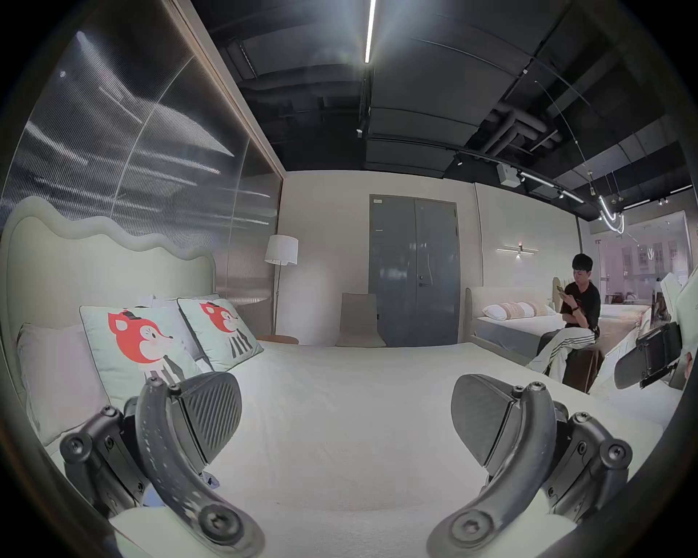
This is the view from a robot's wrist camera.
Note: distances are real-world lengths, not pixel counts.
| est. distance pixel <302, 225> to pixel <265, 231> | 0.6m |
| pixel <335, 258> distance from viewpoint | 2.9m |
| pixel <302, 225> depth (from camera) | 3.0m |
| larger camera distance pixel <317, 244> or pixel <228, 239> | Pixel <317, 244> |
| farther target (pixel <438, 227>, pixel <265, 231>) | Pixel <438, 227> |
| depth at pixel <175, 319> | 0.7m |
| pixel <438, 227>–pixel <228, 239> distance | 2.9m |
